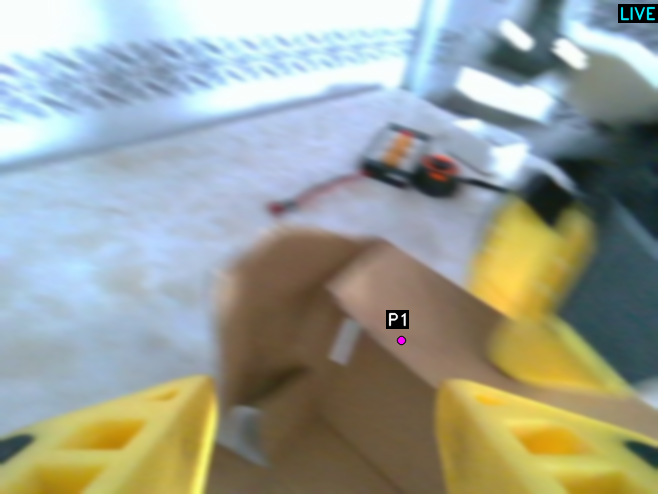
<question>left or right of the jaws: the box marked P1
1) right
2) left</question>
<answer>1)</answer>
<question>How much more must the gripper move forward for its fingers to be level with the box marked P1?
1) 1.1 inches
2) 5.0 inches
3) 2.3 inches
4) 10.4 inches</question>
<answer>3)</answer>
